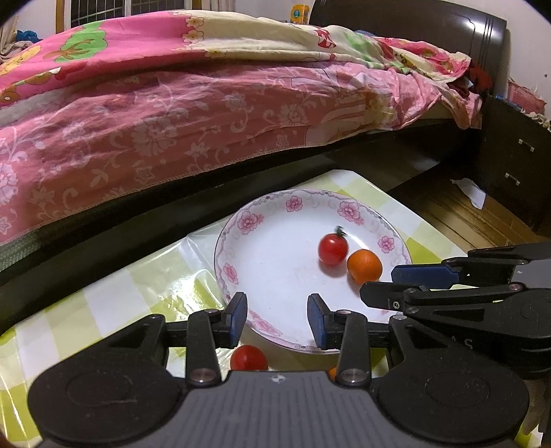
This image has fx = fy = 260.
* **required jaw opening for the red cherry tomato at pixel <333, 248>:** 3.2 cm
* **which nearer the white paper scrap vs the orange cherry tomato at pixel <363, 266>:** The orange cherry tomato
